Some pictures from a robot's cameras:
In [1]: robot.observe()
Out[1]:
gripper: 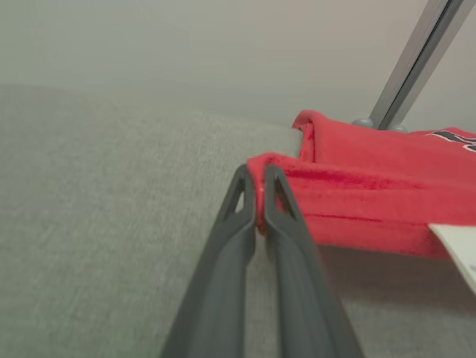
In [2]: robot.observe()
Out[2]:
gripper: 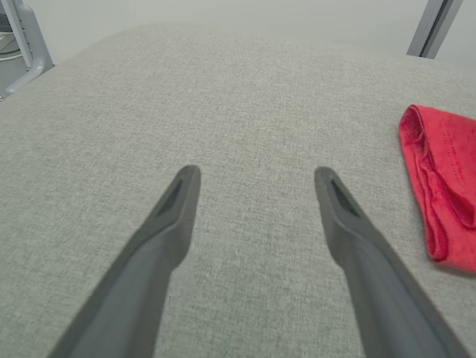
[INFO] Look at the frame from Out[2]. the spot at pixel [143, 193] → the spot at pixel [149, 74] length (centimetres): 16
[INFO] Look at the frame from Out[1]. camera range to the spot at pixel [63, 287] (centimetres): 14
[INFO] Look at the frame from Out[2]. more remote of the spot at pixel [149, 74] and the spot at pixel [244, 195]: spot at pixel [149, 74]
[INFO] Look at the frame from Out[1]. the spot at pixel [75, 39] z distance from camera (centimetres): 51
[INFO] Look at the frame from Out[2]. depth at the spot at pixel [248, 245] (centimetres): 17
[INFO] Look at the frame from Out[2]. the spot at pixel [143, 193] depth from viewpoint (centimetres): 20
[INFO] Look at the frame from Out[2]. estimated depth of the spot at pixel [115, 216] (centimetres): 19
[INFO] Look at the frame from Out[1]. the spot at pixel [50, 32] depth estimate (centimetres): 51
